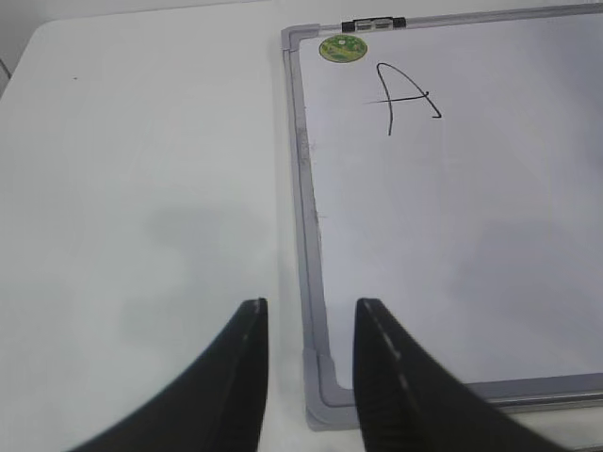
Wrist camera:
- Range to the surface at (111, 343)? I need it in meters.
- Around 0.334 m.
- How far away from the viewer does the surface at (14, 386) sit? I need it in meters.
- Around 0.318 m.
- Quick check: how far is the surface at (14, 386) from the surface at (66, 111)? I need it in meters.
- Around 0.294 m.
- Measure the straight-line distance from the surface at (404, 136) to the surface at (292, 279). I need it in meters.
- Around 0.183 m.
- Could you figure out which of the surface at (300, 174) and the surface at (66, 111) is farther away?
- The surface at (66, 111).
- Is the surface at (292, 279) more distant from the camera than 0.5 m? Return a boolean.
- False
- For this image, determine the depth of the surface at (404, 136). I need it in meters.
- Around 0.442 m.
